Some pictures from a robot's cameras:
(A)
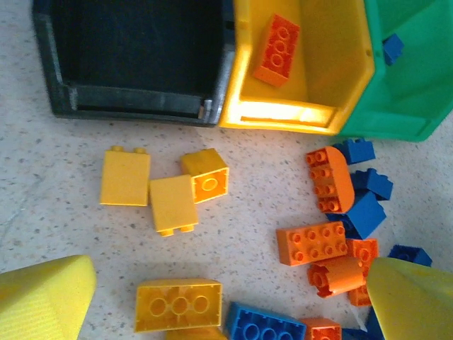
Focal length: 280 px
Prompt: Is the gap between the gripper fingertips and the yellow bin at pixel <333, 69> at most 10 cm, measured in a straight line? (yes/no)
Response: No.

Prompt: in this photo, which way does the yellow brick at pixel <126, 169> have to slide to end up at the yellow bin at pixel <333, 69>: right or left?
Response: Right.

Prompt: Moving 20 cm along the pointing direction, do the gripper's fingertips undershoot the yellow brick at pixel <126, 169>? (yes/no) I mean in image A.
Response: No.

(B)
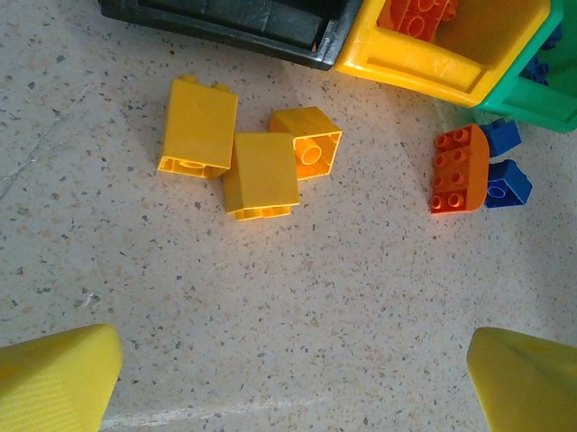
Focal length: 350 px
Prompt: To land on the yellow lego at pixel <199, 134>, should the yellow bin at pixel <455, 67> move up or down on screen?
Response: Down.

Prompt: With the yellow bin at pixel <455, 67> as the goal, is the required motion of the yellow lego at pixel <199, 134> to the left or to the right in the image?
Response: Right.

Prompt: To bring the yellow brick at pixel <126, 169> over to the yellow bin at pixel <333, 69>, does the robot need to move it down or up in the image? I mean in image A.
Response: Up.

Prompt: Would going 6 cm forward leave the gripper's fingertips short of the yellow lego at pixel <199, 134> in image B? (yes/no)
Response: Yes.

